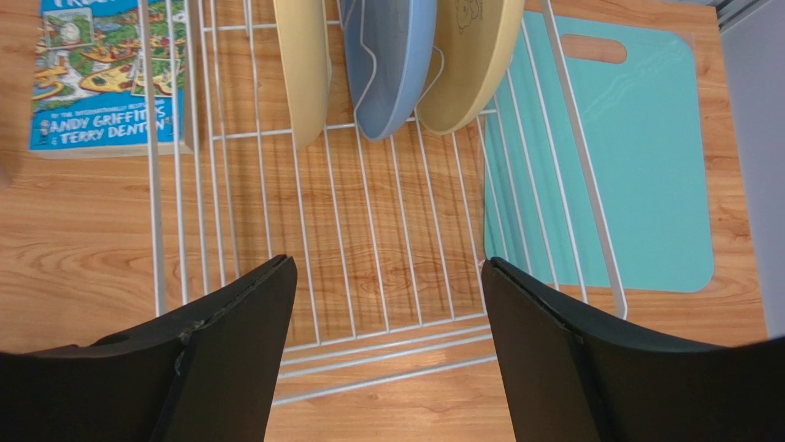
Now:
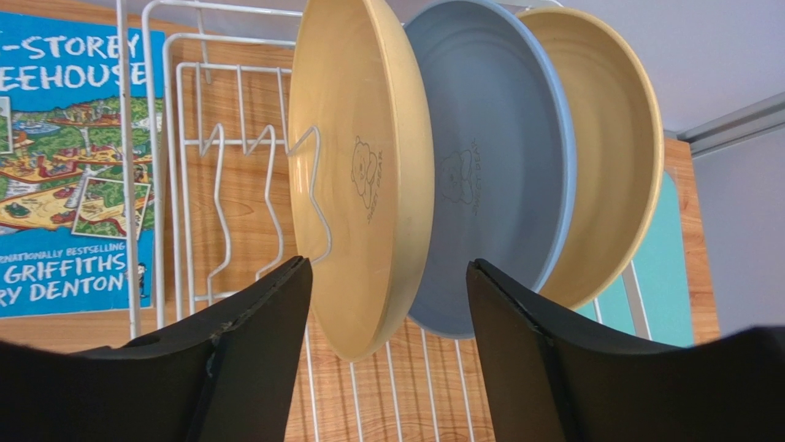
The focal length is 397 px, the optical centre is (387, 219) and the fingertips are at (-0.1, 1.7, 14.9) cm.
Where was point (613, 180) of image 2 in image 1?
out of view
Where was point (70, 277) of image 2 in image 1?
[132, 122]
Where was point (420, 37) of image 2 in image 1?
out of view
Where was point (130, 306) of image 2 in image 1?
[172, 140]
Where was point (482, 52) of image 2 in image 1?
out of view
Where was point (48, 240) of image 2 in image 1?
[117, 99]
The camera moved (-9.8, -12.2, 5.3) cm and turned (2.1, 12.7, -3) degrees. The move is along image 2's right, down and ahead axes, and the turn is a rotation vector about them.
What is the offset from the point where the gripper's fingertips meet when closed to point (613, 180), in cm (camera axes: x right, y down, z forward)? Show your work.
Match in image 1: out of view, so can't triangulate
Depth ≈ 21.0 cm
Right of the camera = (x − centre x) × depth ÷ focal length = (613 − 387) × 21.0 ÷ 397 = 12.0 cm
Down from the camera = (y − centre y) × depth ÷ focal length = (180 − 219) × 21.0 ÷ 397 = -2.1 cm
From the fingertips = (right, down, depth) − fingertips = (12.0, -2.1, 21.0) − (-0.1, 1.7, 14.9) = (12.1, -3.8, 6.1) cm
If I closed now, would that point be between the fingertips? no
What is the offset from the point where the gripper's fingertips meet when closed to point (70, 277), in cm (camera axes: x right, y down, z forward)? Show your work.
Match in image 1: (132, 122)
Lens distortion: small
With the camera's turn undone = (132, 122) rotated by (-2.1, -12.7, 3) degrees = (-5, 102)
Disparity in y = 102 − 277 = -175 px
Pixels from centre = 102 − 219 = -117 px
Depth = (focal length × move down − pixels from centre × move ahead) ÷ disparity = (397 × (-12.2) − (-117) × 5.3) ÷ (-175) = (-4843.4 − (-620.1)) ÷ (-175) = -4223.3 ÷ (-175) = 24.1 cm
Right of the camera ≈ -19.5 cm
Down from the camera ≈ 3.6 cm
From the fingertips = (right, down, depth) − fingertips = (-19.5, 3.6, 24.1) − (-0.1, 1.7, 14.9) = (-19.4, 1.9, 9.2) cm
If I closed now, would that point be between the fingertips? no
